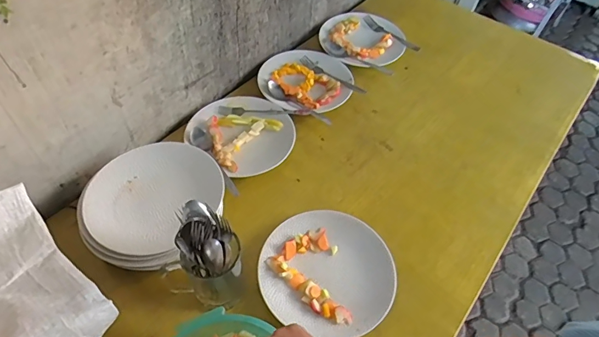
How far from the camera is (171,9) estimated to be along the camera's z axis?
2.127ft

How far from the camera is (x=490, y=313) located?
1.434m

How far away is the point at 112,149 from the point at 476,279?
0.643 m

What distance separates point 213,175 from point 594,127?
7.129ft

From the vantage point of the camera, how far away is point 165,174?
0.663 m

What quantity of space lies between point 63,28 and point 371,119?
1.845ft

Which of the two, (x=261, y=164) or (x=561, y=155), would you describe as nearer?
(x=261, y=164)

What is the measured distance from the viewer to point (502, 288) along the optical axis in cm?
147.9

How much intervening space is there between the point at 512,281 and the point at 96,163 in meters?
1.458

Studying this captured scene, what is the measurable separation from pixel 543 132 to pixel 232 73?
0.666 metres

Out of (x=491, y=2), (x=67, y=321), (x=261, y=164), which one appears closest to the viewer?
(x=67, y=321)

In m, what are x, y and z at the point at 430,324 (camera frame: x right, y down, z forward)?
(0.190, 0.225, 0.594)

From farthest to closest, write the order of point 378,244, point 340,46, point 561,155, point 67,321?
point 561,155, point 340,46, point 378,244, point 67,321

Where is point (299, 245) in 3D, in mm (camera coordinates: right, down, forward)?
(0, 120, 641)

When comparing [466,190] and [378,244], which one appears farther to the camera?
[466,190]

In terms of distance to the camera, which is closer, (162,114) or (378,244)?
(378,244)

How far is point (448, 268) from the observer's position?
660mm

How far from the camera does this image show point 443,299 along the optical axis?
2.051ft

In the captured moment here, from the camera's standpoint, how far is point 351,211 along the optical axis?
705mm

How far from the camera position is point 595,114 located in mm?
2132

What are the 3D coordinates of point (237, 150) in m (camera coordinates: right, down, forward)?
(-0.114, -0.034, 0.761)

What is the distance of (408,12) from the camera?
1252 mm

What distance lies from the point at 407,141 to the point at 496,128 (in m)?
0.195
